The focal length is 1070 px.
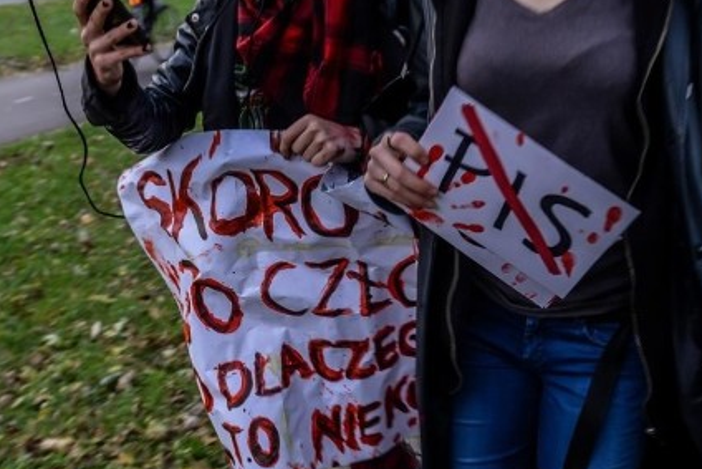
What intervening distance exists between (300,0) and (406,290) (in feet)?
2.45

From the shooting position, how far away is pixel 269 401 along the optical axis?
2561 millimetres

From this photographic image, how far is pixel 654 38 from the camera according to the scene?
1.81 meters

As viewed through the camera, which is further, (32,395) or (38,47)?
(38,47)

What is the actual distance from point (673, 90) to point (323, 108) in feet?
2.91

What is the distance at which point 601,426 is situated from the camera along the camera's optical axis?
2.03 m

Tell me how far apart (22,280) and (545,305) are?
4.13 metres

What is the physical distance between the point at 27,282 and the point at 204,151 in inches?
133

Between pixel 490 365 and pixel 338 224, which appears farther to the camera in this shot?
pixel 338 224

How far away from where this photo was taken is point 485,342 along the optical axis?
214 centimetres

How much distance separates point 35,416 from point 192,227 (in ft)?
6.96

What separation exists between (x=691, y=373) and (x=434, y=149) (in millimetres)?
610

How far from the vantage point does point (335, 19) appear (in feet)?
7.82

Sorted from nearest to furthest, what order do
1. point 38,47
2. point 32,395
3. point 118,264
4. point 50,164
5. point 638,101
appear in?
point 638,101 → point 32,395 → point 118,264 → point 50,164 → point 38,47

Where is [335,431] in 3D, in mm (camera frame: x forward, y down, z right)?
(2655, 486, -38)

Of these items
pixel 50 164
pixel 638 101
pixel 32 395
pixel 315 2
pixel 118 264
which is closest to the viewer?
pixel 638 101

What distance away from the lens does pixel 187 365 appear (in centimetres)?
483

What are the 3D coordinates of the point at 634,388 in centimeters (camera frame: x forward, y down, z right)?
(201, 29, 54)

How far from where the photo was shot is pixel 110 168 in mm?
7861

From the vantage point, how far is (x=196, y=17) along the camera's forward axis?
2.59 m

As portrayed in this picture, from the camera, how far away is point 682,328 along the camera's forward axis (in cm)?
191

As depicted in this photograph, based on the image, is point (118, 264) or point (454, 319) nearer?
point (454, 319)

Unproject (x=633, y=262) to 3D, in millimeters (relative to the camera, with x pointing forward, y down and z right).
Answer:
(1941, 51, 516)
